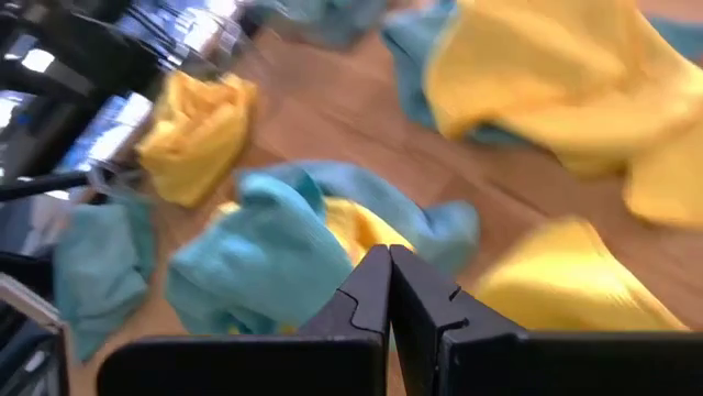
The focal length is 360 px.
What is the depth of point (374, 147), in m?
0.357
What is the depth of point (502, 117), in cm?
25.4
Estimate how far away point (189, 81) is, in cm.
47.8
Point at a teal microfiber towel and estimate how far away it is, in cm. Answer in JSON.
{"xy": [103, 252], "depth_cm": 44.4}
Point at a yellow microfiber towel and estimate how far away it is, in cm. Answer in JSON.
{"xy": [189, 149], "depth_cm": 43.6}
